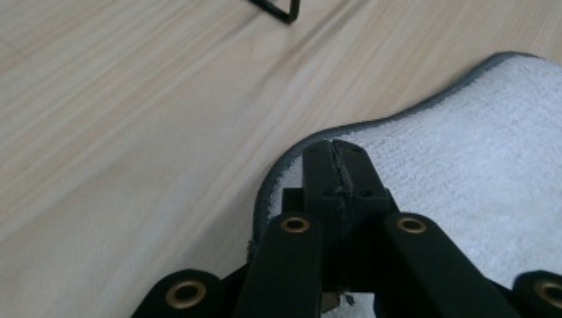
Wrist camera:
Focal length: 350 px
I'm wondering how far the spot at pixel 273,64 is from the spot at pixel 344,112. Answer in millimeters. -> Somewhere around 39 mm.
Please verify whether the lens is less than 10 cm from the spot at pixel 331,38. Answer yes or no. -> no
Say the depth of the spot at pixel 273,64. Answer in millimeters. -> 153 mm from the camera.
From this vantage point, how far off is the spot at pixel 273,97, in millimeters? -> Its depth is about 146 mm.
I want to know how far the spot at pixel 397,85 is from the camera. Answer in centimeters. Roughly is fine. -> Roughly 15 cm from the viewpoint.
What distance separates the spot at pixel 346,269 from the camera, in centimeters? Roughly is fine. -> It's roughly 8 cm from the lens.
